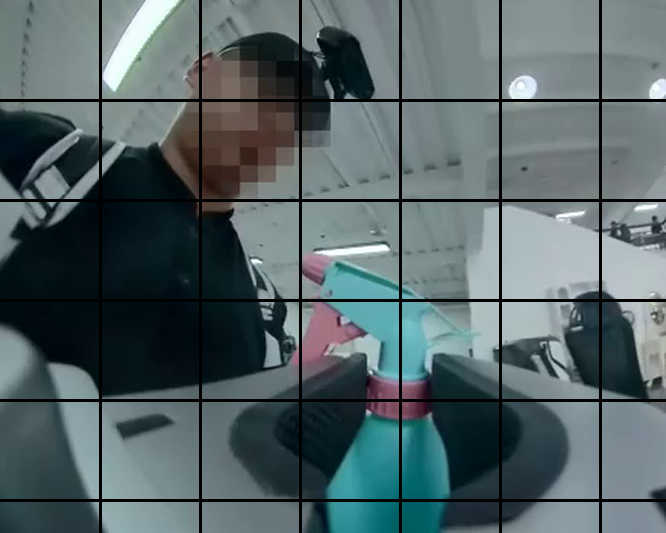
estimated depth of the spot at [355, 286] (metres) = 0.127
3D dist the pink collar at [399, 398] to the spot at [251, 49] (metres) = 0.348
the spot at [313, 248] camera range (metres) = 4.214
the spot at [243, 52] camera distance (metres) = 0.204
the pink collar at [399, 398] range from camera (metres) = 0.088
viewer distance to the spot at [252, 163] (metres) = 0.272
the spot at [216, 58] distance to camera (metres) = 0.205
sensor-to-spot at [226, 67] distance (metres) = 0.206
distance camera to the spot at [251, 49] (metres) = 0.204
